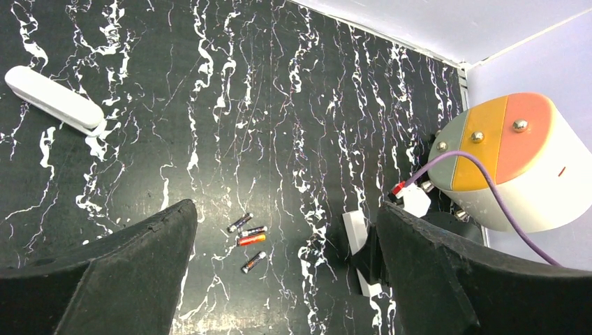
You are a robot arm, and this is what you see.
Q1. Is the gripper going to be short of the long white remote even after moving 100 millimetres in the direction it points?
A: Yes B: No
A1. A

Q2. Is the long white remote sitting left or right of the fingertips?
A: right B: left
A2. B

